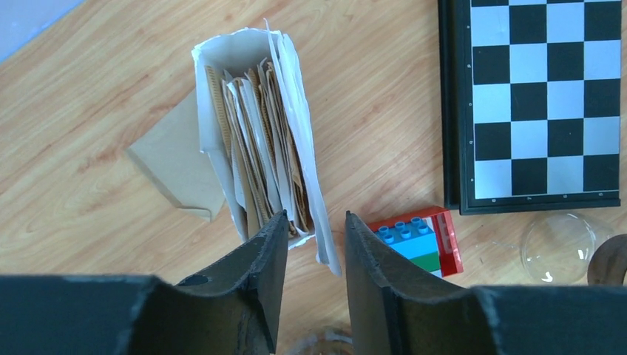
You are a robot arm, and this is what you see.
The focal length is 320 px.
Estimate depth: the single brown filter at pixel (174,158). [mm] 330
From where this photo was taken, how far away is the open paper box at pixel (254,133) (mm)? 215
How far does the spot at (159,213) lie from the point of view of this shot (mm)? 335
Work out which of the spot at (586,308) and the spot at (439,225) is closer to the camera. spot at (586,308)
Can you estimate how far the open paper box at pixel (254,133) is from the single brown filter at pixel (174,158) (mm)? 157
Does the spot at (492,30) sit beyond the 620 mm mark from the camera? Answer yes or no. no
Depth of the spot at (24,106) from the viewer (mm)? 324
